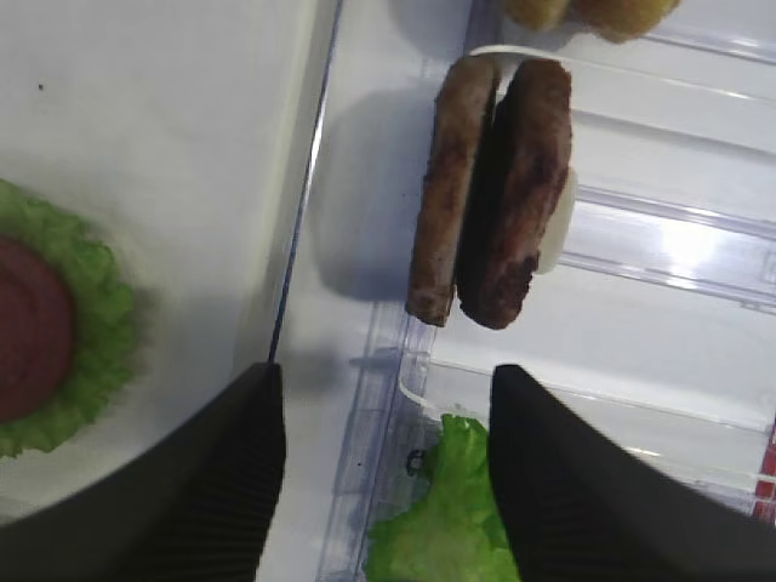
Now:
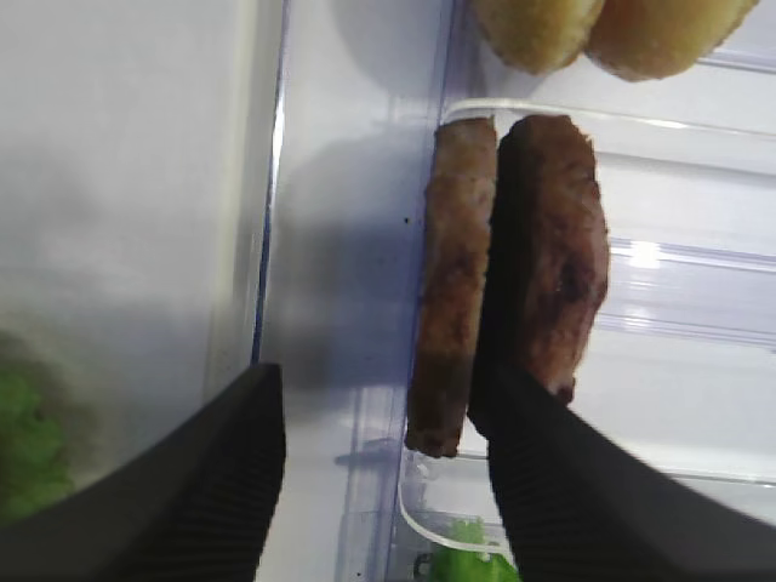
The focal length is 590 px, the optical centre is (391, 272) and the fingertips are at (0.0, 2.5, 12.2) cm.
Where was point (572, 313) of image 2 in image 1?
[538, 193]
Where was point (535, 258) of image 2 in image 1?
[515, 154]
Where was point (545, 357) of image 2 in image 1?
[515, 228]
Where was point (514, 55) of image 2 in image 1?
[519, 9]
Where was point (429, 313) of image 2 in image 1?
[429, 187]
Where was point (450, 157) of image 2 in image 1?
[457, 75]
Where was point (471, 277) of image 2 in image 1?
[462, 158]
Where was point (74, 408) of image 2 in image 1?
[143, 290]
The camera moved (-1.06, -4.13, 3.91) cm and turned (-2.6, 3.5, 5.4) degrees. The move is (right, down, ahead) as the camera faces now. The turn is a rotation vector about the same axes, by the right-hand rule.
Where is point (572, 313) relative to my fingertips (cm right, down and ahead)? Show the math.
In image 1: (538, 193)
Lens distortion: small
Corrected for the turn = (538, 193) rotated by (2.6, -3.5, -5.4) degrees = (492, 155)
Parallax in y = 155 − 313 = -158 px
Pixels from centre = 155 − 272 = -117 px
Depth = (focal length × move down − pixels from centre × move ahead) / parallax = (590 × (-4.13) − (-117) × 3.91) / (-158) = (-2436.7 − (-457.47)) / (-158) = -1979.23 / (-158) = 12.5 cm
Right of the camera = (x − centre x) × depth / focal length = (572 − 391) × 12.5 / 590 = 3.8 cm
Down from the camera = (y − centre y) × depth / focal length = (313 − 272) × 12.5 / 590 = 0.9 cm
Offset = (right, down, depth) − fingertips = (3.8, 0.9, 12.5) − (0.0, 2.5, 12.2) = (3.8, -1.6, 0.3) cm
Between the fingers? maybe
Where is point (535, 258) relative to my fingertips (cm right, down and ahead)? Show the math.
In image 1: (515, 154)
Lens distortion: small
Corrected for the turn = (515, 154) rotated by (2.6, -3.5, -5.4) degrees = (466, 118)
Parallax in y = 118 − 258 = -140 px
Pixels from centre = 118 − 272 = -154 px
Depth = (focal length × move down − pixels from centre × move ahead) / parallax = (590 × (-4.13) − (-154) × 3.91) / (-140) = (-2436.7 − (-602.14)) / (-140) = -1834.56 / (-140) = 13.1 cm
Right of the camera = (x − centre x) × depth / focal length = (535 − 391) × 13.1 / 590 = 3.2 cm
Down from the camera = (y − centre y) × depth / focal length = (258 − 272) × 13.1 / 590 = -0.3 cm
Offset = (right, down, depth) − fingertips = (3.2, -0.3, 13.1) − (0.0, 2.5, 12.2) = (3.2, -2.8, 0.9) cm
Between the fingers? no
